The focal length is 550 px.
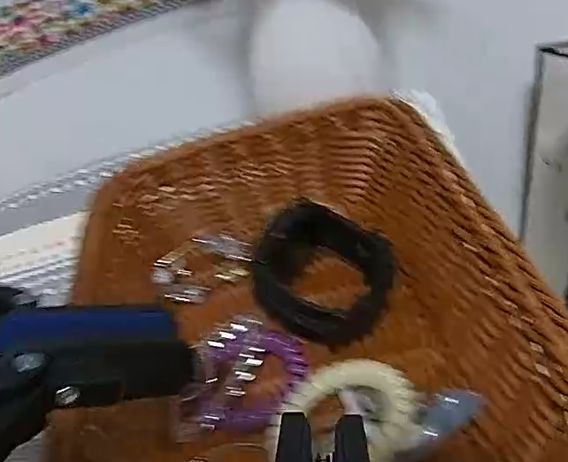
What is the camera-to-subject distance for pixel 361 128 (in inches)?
12.64

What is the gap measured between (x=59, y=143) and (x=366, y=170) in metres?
0.29

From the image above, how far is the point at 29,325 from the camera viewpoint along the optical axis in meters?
0.14

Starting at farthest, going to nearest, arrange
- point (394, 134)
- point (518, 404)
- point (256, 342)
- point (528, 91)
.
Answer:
point (528, 91) > point (394, 134) > point (256, 342) > point (518, 404)

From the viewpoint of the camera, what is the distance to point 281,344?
22.9 cm

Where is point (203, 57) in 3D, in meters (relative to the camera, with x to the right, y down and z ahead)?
(-0.067, -0.143, 0.430)

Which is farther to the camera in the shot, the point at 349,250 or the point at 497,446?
the point at 349,250

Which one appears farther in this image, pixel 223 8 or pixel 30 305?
pixel 223 8

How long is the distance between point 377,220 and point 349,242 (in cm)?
5.4

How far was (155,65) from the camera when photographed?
43.1 centimetres

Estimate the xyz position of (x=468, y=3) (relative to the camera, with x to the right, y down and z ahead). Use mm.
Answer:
(146, -190, 401)

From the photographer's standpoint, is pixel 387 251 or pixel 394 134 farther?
pixel 394 134

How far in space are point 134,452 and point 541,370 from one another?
0.517 feet

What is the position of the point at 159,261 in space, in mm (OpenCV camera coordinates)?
(-70, 16, 303)

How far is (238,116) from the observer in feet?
1.51

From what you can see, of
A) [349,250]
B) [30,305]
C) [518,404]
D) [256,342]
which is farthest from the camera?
[349,250]

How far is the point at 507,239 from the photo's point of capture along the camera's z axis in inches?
7.88

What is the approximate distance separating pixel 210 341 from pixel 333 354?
0.06 meters

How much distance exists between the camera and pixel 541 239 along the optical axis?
0.51 metres

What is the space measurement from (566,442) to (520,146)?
38.9 centimetres

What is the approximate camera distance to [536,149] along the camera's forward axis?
45.8 cm

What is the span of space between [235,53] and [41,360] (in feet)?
1.16

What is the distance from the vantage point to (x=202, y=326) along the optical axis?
0.891 ft
